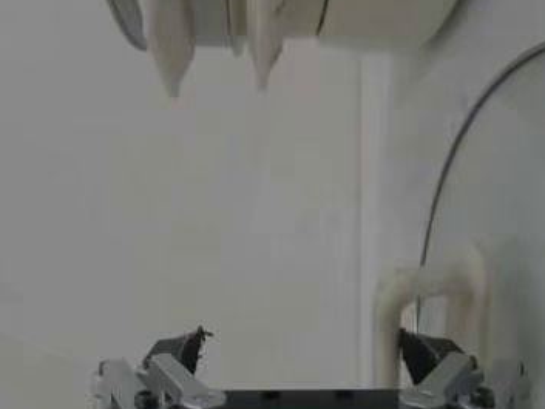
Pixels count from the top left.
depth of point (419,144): 41 cm
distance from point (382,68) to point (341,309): 27 cm
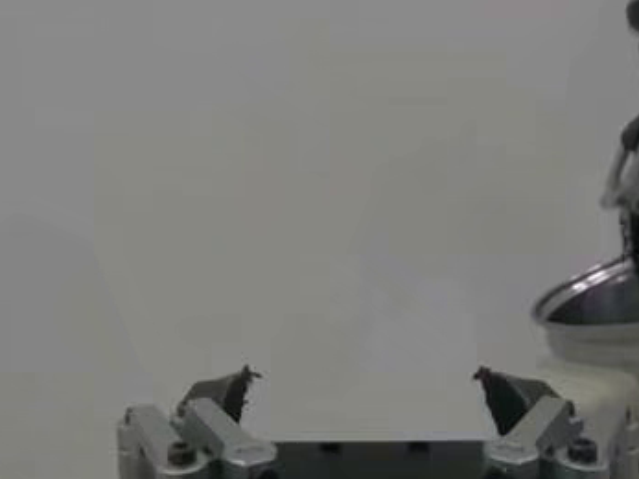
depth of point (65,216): 60 cm
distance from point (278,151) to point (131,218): 16 cm
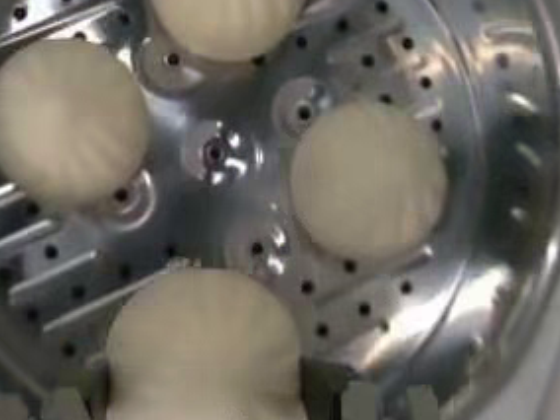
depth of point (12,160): 27 cm
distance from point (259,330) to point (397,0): 20 cm
